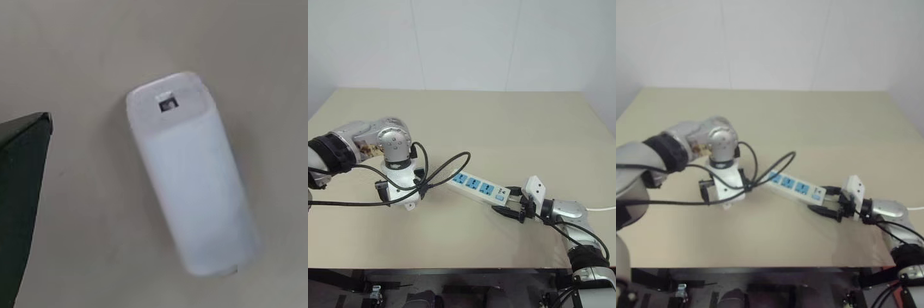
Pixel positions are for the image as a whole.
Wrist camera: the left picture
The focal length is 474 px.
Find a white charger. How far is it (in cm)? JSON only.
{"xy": [192, 170], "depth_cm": 11.7}
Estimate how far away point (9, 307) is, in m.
0.078
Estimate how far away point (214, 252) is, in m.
0.126
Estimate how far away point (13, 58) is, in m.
0.130
